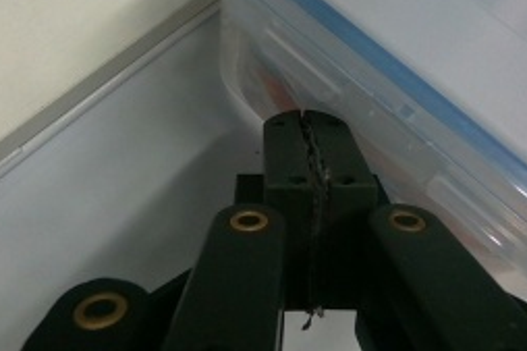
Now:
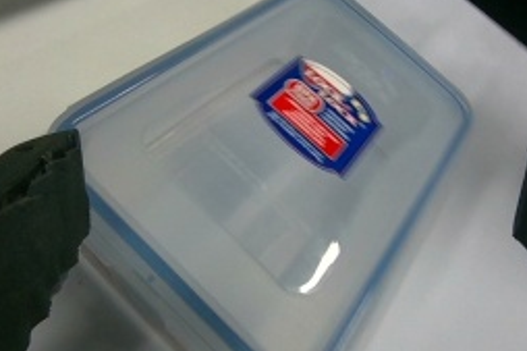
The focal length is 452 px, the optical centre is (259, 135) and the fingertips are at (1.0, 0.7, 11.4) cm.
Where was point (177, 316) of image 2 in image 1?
[459, 170]
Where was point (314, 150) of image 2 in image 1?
out of view
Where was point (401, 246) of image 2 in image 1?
out of view
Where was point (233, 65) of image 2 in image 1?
out of view
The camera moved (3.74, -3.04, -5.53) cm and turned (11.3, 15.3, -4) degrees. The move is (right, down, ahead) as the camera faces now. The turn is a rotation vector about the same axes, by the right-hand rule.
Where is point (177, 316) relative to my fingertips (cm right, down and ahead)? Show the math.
Same point in image 1: (459, 170)
Lens distortion: small
Without the rotation = (459, 170) rotated by (-11.3, -15.3, 4) degrees = (326, 266)
Shift in x = 326 − 177 = 149 px
Pixels from centre = 326 − 259 = 67 px
Depth = (focal length × move right − pixels from centre × move ahead) ÷ shift = (452 × 3.74 − 67 × (-5.53)) ÷ 149 = (1690.48 − (-370.51)) ÷ 149 = 2060.99 ÷ 149 = 13.8 cm
Right of the camera = (x − centre x) × depth ÷ focal length = (177 − 259) × 13.8 ÷ 452 = -2.5 cm
Down from the camera = (y − centre y) × depth ÷ focal length = (316 − 135) × 13.8 ÷ 452 = 5.5 cm
Offset = (right, down, depth) − fingertips = (-2.5, 5.5, 13.8) − (1.0, 0.7, 11.4) = (-3.5, 4.8, 2.4) cm
Would the fingertips close on that exact spot? no
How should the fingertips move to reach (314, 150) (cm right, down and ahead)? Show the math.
Same point in image 1: out of view, so can't triangulate
Depth by eye ≈ 18.3 cm
Right of the camera = (x − centre x) × depth ÷ focal length = (314 − 259) × 18.3 ÷ 452 = 2.2 cm
Down from the camera = (y − centre y) × depth ÷ focal length = (150 − 135) × 18.3 ÷ 452 = 0.6 cm
Offset = (right, down, depth) − fingertips = (2.2, 0.6, 18.3) − (1.0, 0.7, 11.4) = (1.2, -0.1, 6.9) cm
Would the fingertips close on that exact spot? no
